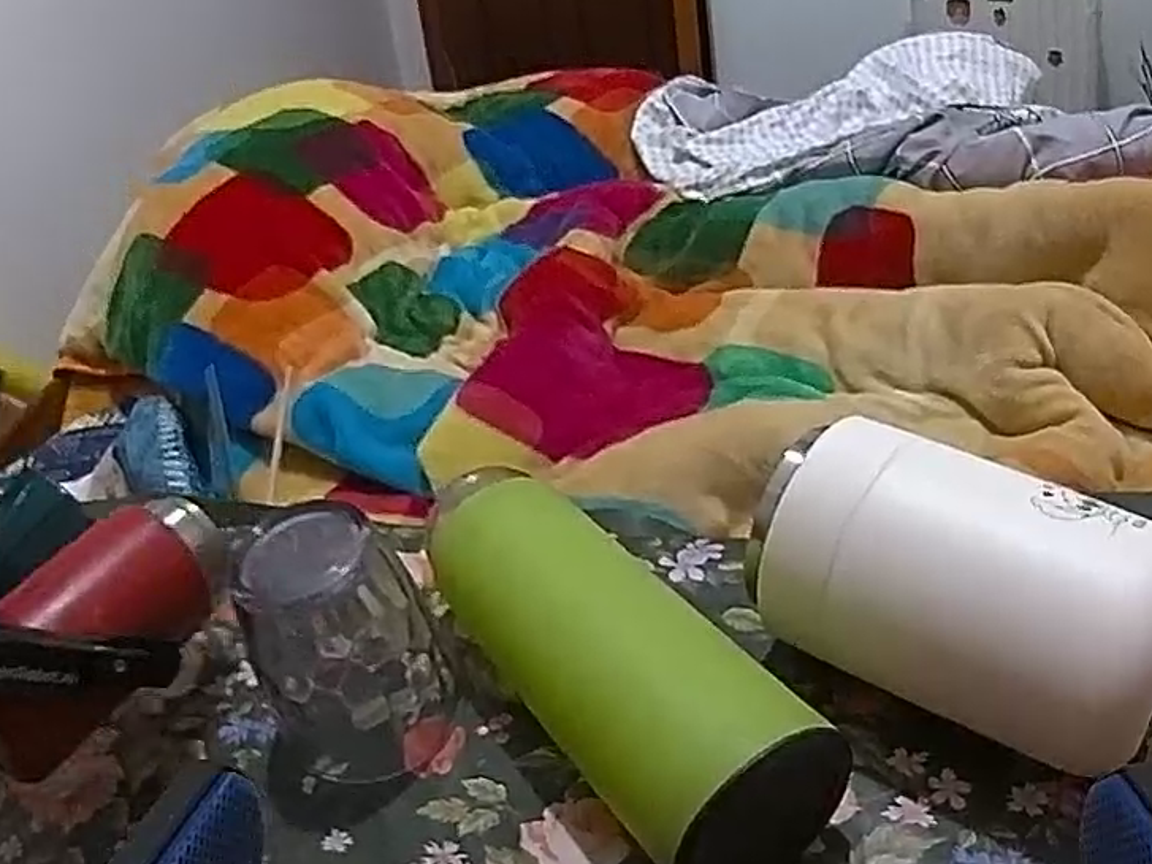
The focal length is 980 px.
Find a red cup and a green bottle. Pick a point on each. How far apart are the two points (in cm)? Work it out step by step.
Red cup: pixel (108, 573), depth ≈ 32.6 cm
Green bottle: pixel (631, 690), depth ≈ 28.6 cm
Difference in the image plane ≈ 20.0 cm
Depth difference = 32.6 - 28.6 = 4.0 cm
Distance = √(difference in the image plane² + depth difference²) = √(20.0² + 4.0²) = 20.4 cm
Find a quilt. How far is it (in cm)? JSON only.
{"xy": [694, 313], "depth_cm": 75.6}
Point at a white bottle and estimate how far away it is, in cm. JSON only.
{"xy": [972, 588], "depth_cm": 28.1}
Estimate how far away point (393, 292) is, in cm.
84.9
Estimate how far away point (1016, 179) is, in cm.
75.2
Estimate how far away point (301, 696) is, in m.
0.314
